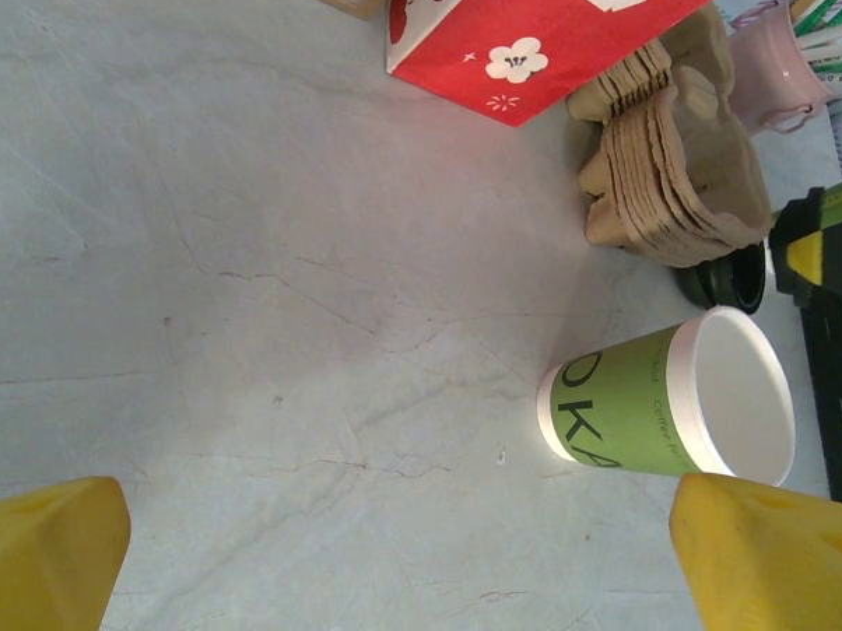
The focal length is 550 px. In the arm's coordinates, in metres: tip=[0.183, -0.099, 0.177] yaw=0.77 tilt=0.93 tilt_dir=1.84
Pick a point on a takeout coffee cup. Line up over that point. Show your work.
Takeout coffee cup: at (652, 403)
Where the gripper would land: (179, 492)
Offset right in the picture ≈ 0.192 m
Offset up in the picture ≈ 0.037 m
Picture right, in the arm's axes = (cos(yaw), sin(yaw)) = (cos(0.77), sin(0.77)) = (0.718, 0.696)
Picture up, in the arm's axes = (-sin(yaw), cos(yaw)) = (-0.696, 0.718)
Move = offset right · picture right + offset up · picture up = 0.192 · (0.718, 0.696) + 0.037 · (-0.696, 0.718) = (0.112, 0.160) m
Goal = tip + move = (0.183, -0.099) + (0.112, 0.160) = (0.295, 0.061) m
Length of the move = √(0.112² + 0.160²) = 0.195 m
Lined up already (within 0.02 m)? 0.195 ≥ 0.02, so no
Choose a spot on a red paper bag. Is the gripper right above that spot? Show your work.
Red paper bag: at (541, 17)
Where the gripper would land: (179, 492)
Offset right in the picture ≈ 0.138 m
Offset up in the picture ≈ 0.238 m
Picture right, in the arm's axes = (cos(yaw), sin(yaw)) = (cos(0.77), sin(0.77)) = (0.718, 0.696)
Picture up, in the arm's axes = (-sin(yaw), cos(yaw)) = (-0.696, 0.718)
Move = offset right · picture right + offset up · picture up = 0.138 · (0.718, 0.696) + 0.238 · (-0.696, 0.718) = (-0.067, 0.267) m
Goal = tip + move = (0.183, -0.099) + (-0.067, 0.267) = (0.116, 0.168) m
Length of the move = √((-0.067)² + 0.267²) = 0.275 m
Lined up (within 0.02 m)? 0.275 ≥ 0.02, so no
